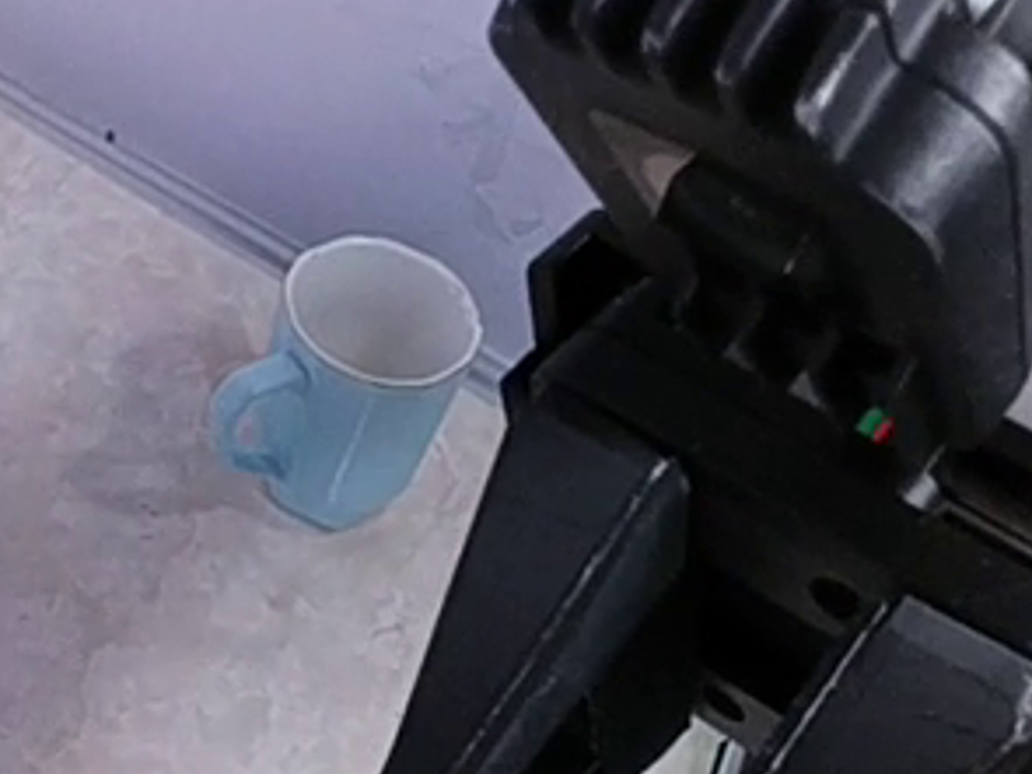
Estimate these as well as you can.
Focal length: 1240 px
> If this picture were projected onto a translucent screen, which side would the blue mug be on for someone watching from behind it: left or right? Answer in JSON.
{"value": "right"}
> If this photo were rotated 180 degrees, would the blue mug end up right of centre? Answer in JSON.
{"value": "yes"}
